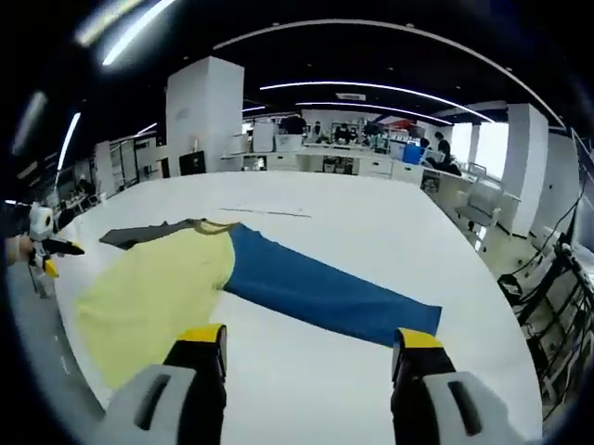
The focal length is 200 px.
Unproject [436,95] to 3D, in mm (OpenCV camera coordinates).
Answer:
(3321, -3648, 3193)

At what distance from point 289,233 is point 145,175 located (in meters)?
6.605

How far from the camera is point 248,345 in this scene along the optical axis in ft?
0.639

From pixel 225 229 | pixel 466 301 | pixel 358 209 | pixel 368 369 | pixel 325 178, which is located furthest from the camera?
pixel 325 178

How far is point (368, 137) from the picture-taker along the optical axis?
5.241 meters

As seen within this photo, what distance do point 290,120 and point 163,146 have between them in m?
2.705

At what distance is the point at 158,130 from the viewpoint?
233.3cm

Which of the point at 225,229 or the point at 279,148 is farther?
the point at 279,148

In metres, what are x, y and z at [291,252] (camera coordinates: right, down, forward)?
(-0.029, 0.029, 0.365)

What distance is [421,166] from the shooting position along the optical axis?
1.966m

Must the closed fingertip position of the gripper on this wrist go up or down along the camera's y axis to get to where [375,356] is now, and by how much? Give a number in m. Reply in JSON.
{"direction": "down", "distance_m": 0.079}

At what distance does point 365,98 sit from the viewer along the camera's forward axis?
16.516 ft

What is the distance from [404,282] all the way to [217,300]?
293 millimetres

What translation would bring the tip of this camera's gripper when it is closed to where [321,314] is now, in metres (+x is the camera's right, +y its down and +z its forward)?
(0.007, 0.045, 0.110)

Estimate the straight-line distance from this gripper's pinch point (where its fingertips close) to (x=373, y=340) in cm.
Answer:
11.9

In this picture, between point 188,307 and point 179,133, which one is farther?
point 179,133

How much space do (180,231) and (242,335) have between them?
1.210 ft

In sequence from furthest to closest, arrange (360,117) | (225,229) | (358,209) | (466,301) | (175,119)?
(360,117), (175,119), (358,209), (225,229), (466,301)

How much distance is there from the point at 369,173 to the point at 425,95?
381.9cm

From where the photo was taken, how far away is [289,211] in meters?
0.546

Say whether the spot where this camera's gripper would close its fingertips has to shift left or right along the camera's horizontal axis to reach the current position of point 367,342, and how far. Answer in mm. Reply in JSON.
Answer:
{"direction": "right", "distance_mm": 59}

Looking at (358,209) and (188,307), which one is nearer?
(188,307)

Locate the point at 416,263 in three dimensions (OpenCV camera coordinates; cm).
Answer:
(20.8, 5.1, 33.1)

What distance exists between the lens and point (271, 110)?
5.532 metres

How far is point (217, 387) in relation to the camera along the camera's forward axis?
0.203 ft

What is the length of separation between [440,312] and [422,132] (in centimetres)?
568.4

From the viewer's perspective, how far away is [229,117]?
8.585 feet
